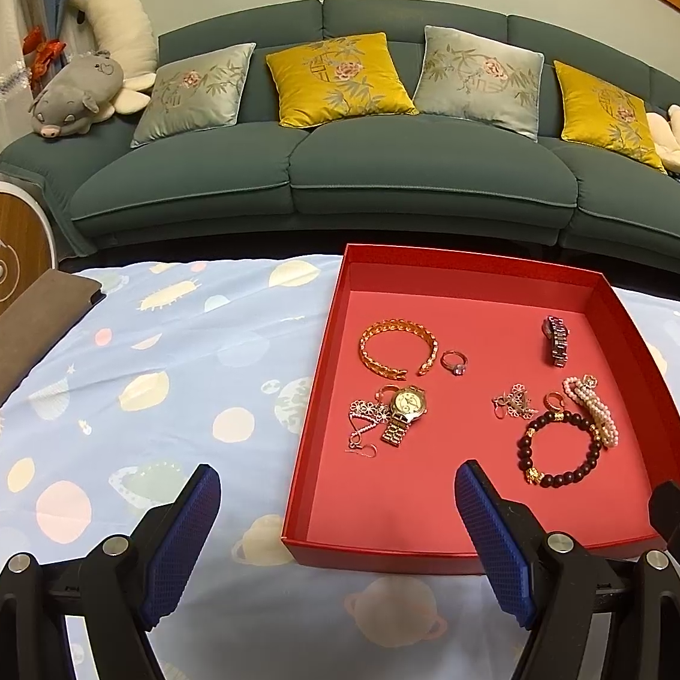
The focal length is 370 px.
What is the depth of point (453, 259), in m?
0.302
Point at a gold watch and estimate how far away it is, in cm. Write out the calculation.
Location: (408, 405)
Endpoints: (389, 443), (417, 387)
Size in pixels = √((417 − 389)² + (443 − 387)²) = 63 px
Physical size ≈ 4.1 cm
Distance = focal length × physical size / size in pixels = 370 × 4.1 / 63 = 24.1 cm
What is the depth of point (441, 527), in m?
0.190
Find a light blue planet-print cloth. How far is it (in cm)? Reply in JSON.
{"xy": [192, 367], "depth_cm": 28.1}
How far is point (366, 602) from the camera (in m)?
0.166
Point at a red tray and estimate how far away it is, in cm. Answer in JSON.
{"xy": [385, 513], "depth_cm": 19.8}
